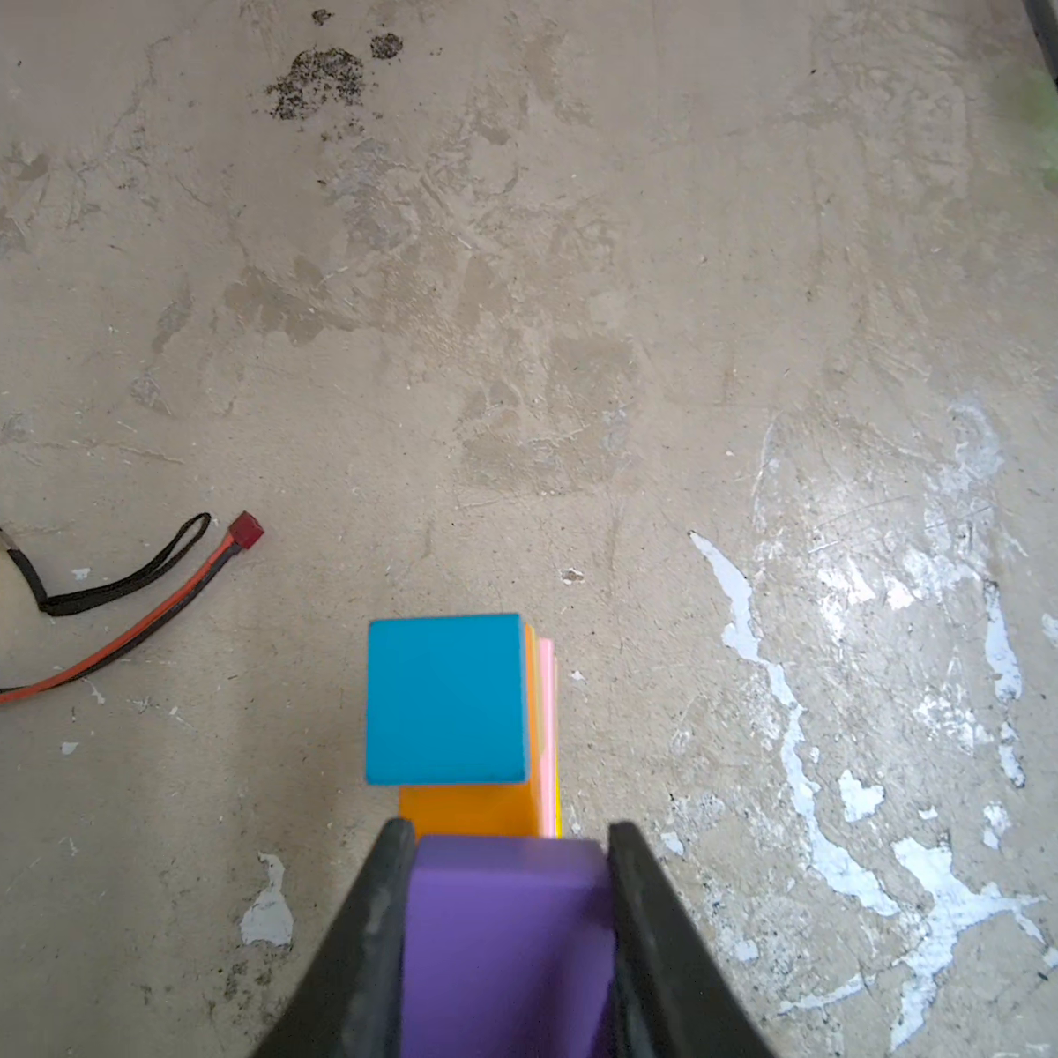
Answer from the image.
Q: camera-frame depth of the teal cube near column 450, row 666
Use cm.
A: 11 cm
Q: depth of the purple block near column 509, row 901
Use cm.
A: 8 cm
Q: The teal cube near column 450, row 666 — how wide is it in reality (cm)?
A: 3 cm
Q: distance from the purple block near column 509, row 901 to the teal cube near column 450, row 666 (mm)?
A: 39 mm
